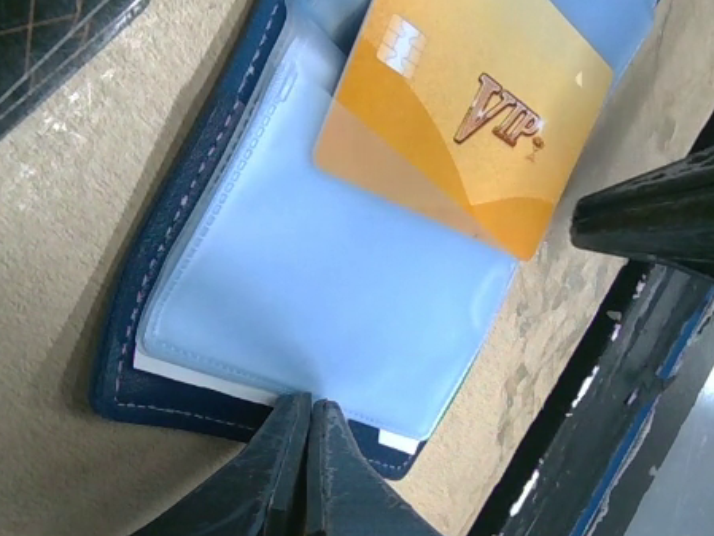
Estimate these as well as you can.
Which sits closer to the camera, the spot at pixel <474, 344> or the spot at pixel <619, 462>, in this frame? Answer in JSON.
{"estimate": "spot at pixel <474, 344>"}
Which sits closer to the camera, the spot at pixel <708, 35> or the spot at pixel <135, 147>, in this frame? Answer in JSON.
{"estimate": "spot at pixel <135, 147>"}
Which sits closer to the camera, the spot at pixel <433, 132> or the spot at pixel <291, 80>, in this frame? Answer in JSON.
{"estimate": "spot at pixel <291, 80>"}
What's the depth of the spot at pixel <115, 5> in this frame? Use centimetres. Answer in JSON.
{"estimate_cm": 7.5}
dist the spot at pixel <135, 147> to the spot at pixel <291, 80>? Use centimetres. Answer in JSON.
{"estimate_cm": 2.8}
